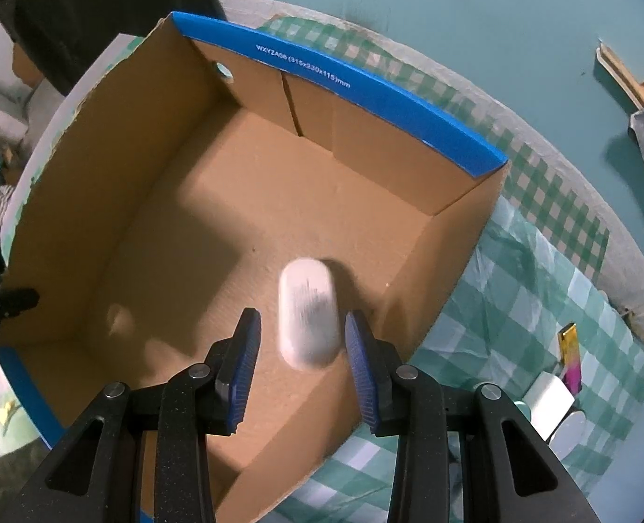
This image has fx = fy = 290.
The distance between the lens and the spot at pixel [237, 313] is 21.1 cm.
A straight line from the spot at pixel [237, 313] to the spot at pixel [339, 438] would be 13.8 cm long.
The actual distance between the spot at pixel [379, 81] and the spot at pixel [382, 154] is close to 6.3 cm.
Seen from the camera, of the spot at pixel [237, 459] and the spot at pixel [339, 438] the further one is the spot at pixel [237, 459].
